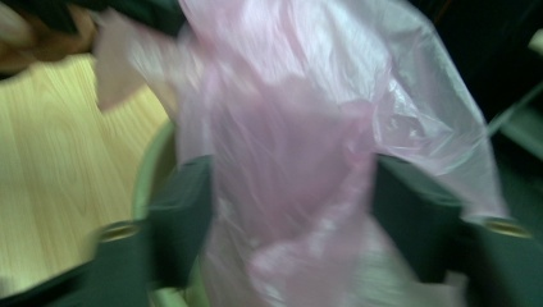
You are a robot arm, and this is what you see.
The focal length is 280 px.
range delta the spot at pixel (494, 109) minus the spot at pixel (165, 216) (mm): 1515
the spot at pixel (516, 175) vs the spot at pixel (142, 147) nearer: spot at pixel (142, 147)
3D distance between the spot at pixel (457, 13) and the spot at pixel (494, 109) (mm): 582
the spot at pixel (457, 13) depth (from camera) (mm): 1488
